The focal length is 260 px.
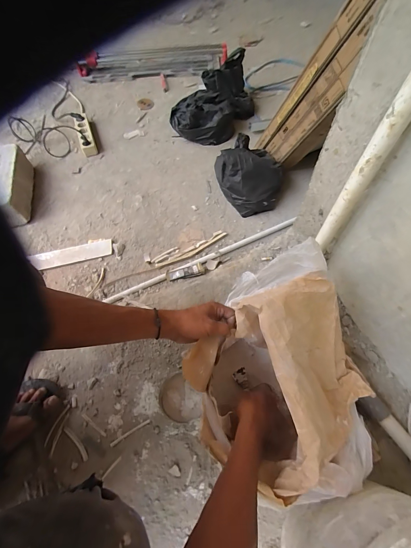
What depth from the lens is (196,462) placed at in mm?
563

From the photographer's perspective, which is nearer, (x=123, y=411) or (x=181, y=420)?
(x=181, y=420)

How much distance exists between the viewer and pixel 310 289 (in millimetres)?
501

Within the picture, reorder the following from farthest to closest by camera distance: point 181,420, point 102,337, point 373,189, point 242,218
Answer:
point 242,218 > point 181,420 > point 373,189 > point 102,337

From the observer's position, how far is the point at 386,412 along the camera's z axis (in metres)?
0.557

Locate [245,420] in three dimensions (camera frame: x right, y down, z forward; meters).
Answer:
(0.069, 0.249, 0.446)

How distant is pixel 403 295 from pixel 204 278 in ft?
1.533

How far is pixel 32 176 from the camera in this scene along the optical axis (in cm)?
101.0

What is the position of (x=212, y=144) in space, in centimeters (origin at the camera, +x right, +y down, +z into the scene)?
(2.9, -53.8, 108.1)

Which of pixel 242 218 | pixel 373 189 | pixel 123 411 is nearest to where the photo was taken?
pixel 373 189

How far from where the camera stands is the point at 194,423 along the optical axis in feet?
1.964

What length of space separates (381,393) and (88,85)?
170.7cm

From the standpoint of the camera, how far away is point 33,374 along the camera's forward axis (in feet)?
2.133

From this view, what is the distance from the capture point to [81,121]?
1.121 meters

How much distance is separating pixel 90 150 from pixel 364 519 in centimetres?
128.7

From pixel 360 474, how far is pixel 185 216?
0.790 meters

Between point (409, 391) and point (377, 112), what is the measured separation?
59.3 centimetres

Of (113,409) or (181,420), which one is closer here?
(181,420)

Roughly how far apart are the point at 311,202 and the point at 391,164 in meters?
0.235

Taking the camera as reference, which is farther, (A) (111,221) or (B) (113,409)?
(A) (111,221)

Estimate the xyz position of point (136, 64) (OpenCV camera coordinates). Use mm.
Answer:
(-345, -1053, 1313)

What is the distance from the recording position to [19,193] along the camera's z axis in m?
0.928

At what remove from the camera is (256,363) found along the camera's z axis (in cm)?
63.2
